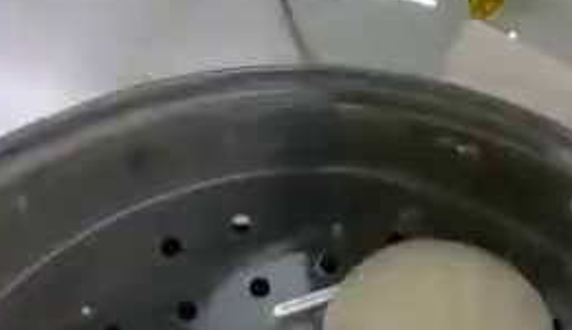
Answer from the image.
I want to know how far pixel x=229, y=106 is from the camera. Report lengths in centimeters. 19.2 centimeters
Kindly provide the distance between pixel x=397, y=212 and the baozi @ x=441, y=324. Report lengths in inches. 3.1 inches
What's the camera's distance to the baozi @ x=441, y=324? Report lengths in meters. 0.175 meters
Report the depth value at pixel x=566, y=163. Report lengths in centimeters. 18.5 centimeters
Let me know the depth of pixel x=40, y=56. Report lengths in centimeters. 44.6 centimeters
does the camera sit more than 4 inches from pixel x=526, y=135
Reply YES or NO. YES
